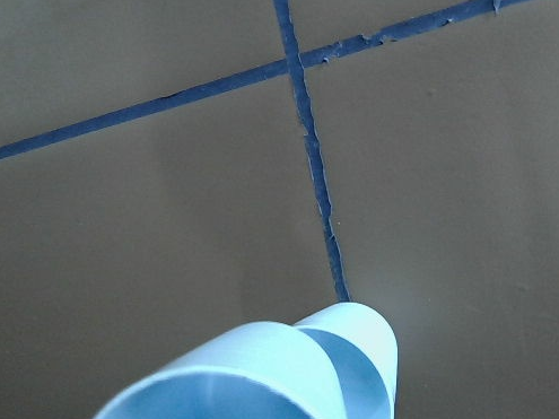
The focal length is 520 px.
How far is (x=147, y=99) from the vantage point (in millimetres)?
381

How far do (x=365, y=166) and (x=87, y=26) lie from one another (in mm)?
236

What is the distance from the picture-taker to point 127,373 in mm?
412

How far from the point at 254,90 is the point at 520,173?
17.5 cm

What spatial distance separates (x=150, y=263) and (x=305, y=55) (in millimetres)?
188

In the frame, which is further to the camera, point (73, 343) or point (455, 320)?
point (73, 343)

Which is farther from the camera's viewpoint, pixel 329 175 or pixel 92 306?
pixel 92 306

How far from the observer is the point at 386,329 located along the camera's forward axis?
0.32 m

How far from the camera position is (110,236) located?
405 millimetres

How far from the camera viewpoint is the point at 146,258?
15.55 inches

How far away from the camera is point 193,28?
0.36 metres

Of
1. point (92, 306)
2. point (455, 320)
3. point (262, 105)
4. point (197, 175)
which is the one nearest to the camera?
point (455, 320)

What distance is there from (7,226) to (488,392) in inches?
15.12

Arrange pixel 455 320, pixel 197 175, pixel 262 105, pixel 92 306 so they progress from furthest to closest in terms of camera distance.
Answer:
pixel 92 306 → pixel 197 175 → pixel 262 105 → pixel 455 320

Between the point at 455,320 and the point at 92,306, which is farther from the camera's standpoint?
the point at 92,306

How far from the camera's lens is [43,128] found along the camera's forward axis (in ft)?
1.37

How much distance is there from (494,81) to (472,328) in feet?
0.48

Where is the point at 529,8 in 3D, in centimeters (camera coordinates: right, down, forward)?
(14.1, -11.4, 28.4)

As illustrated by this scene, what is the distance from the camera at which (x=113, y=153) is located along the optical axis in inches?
15.58

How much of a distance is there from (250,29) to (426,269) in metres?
0.19

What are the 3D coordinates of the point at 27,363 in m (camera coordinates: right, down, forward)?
(-0.208, 0.127, 0.448)

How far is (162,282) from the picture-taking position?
39.2cm

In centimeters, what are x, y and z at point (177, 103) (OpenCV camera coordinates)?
(-7.2, -7.6, 37.2)
